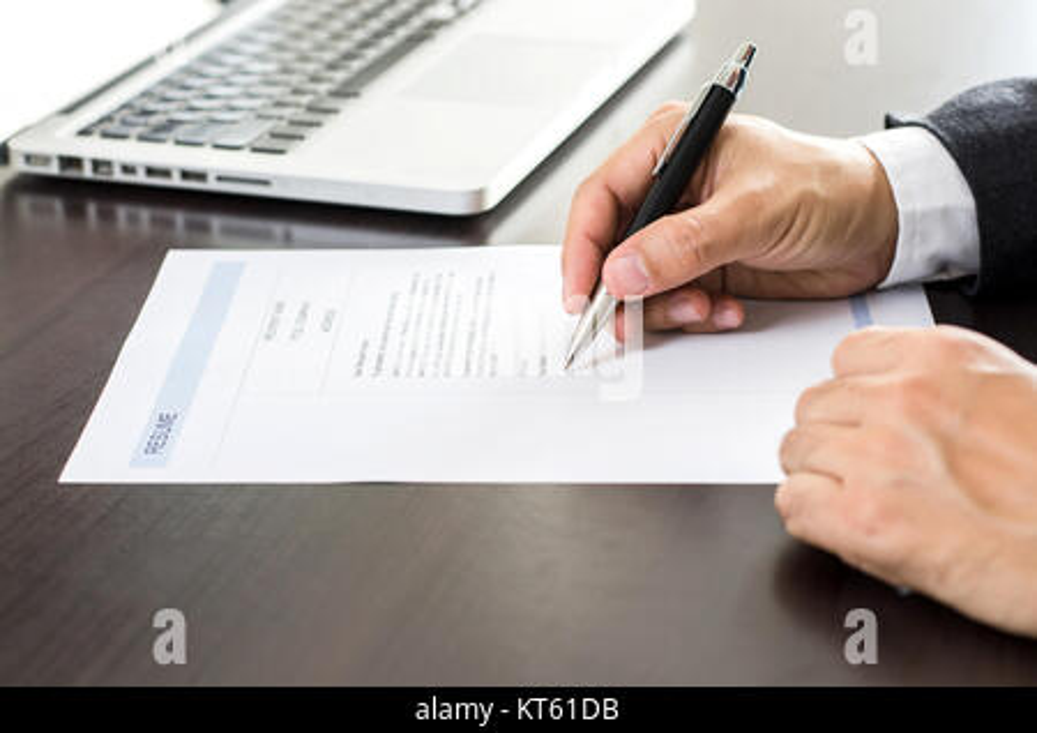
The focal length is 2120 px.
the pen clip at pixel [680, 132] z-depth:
75.8 cm.
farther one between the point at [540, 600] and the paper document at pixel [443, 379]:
The paper document at pixel [443, 379].
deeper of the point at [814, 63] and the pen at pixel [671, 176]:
The point at [814, 63].
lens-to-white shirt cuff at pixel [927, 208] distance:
77.4 cm.
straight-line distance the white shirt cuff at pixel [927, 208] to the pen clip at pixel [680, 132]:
9.6 cm.
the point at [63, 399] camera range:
72.6 cm.
